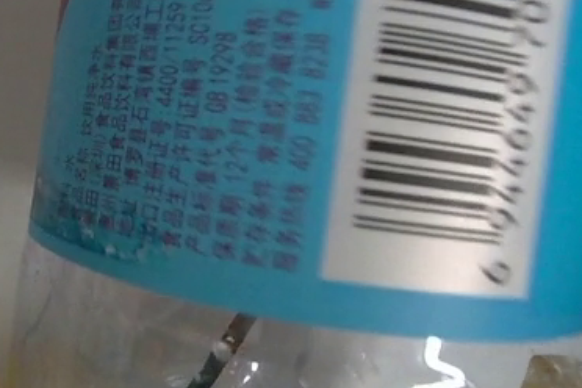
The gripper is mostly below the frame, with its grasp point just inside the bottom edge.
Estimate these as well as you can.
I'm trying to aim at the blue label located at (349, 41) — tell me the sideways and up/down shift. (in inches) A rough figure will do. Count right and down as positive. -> [0, -2]
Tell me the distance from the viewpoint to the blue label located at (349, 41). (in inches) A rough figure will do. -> 2
